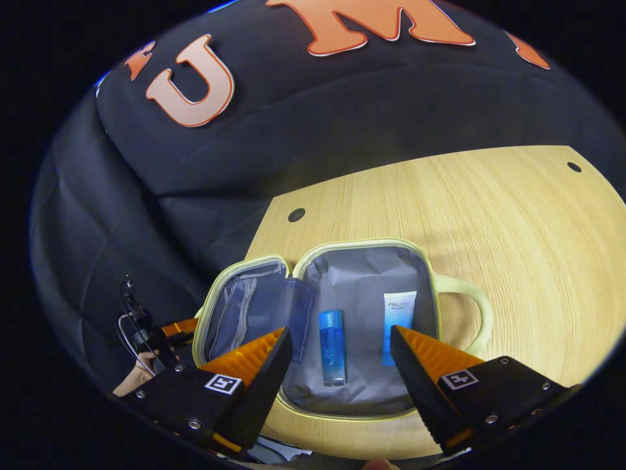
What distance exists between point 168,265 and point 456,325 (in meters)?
0.771

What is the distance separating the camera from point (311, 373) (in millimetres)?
260

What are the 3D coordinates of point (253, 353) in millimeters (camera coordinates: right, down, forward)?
(-38, 80, 105)

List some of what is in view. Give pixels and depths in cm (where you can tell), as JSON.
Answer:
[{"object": "white-and-blue tube", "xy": [396, 318], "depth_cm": 26.9}, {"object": "yellow-green suitcase", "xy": [366, 417]}, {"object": "blue bottle", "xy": [331, 348], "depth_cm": 27.0}, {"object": "wooden table", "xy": [536, 260]}]

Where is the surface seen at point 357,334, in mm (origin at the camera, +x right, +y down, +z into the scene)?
(67, 177, 290)

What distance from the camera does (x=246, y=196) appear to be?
0.657 meters

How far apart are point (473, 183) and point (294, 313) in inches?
18.86

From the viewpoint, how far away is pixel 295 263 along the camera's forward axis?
476 mm

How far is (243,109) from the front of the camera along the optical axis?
1.250 ft

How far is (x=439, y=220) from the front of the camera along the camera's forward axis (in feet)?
1.162

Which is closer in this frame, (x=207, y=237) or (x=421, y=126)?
(x=421, y=126)

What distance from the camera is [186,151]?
1.581 ft

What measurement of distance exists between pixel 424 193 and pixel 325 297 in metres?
0.330

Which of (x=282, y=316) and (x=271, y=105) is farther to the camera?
(x=271, y=105)

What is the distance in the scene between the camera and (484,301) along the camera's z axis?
0.193 metres

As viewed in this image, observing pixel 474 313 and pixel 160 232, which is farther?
pixel 160 232

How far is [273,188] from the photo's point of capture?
63.7 centimetres

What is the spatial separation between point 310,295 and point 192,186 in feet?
1.873
